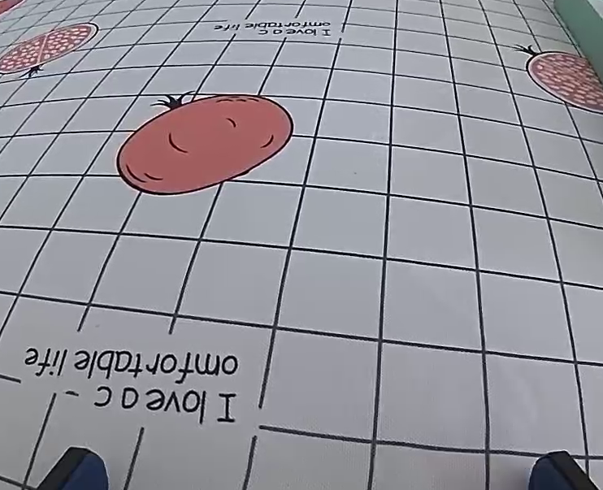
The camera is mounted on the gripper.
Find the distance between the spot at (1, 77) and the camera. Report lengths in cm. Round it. 27 centimeters, roughly.
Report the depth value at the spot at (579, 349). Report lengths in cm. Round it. Its depth is about 13 centimeters.
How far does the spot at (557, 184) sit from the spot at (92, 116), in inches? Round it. approx 8 inches
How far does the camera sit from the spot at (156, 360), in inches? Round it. Roughly 5 inches.
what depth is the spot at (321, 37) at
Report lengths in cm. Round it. It's 26 centimeters away.
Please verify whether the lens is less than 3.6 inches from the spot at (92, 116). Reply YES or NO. NO
